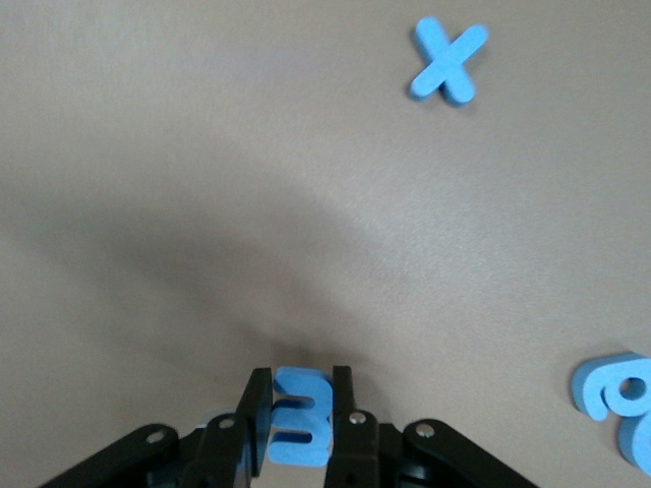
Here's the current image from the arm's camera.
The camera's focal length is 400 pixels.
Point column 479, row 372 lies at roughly 16.9 cm from the camera.
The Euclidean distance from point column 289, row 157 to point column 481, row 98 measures 8.5 cm.
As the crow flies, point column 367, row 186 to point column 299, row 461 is 11.2 cm.
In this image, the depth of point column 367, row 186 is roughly 16.6 cm.
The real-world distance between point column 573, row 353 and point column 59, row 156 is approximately 23.5 cm.
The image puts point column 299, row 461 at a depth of 14.9 cm.
